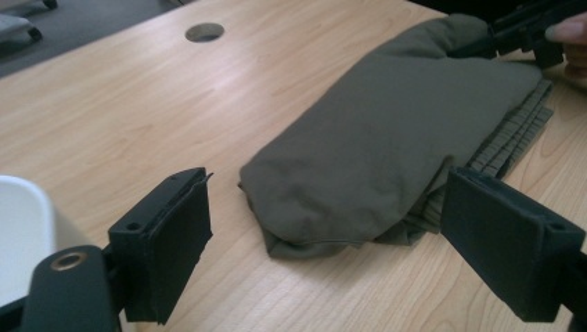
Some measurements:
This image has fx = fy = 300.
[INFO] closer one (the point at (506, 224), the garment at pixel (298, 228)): the point at (506, 224)
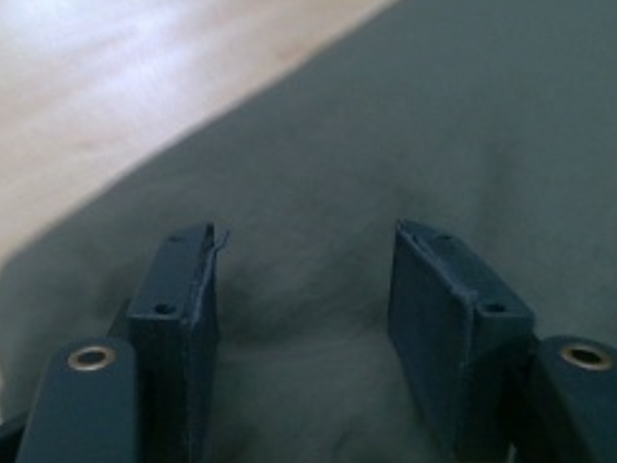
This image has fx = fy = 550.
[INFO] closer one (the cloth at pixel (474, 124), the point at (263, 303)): the point at (263, 303)
